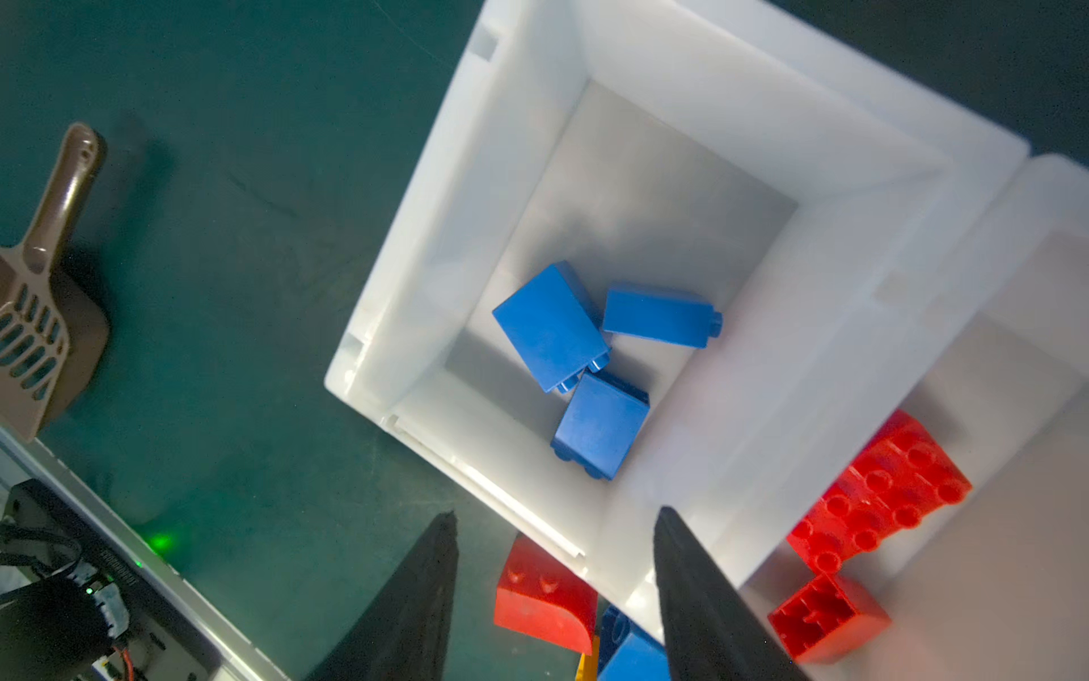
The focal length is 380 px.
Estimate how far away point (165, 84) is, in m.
0.209
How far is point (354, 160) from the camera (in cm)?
19.2
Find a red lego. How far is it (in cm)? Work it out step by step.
Pixel: (546, 604)
Edges: (501, 576), (596, 609)
Size in the image = sqrt((596 - 501)^2 + (609 - 576)^2) = 101 px
Physical size: about 4.6 cm
Distance = focal length * physical size / size in the image = 380 * 4.6 / 101 = 17.3 cm
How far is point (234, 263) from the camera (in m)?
0.218
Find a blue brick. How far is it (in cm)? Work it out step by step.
Pixel: (610, 405)
Edges: (580, 464), (621, 381)
Size in the image = sqrt((621 - 580)^2 + (464 - 381)^2) = 93 px
Physical size: about 4.0 cm
Distance = focal length * physical size / size in the image = 380 * 4.0 / 93 = 16.3 cm
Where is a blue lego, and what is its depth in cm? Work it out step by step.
Pixel: (550, 318)
Edges: (526, 283), (583, 369)
Size in the image = sqrt((583 - 526)^2 + (369 - 283)^2) = 103 px
Physical size: about 3.9 cm
Distance = focal length * physical size / size in the image = 380 * 3.9 / 103 = 14.4 cm
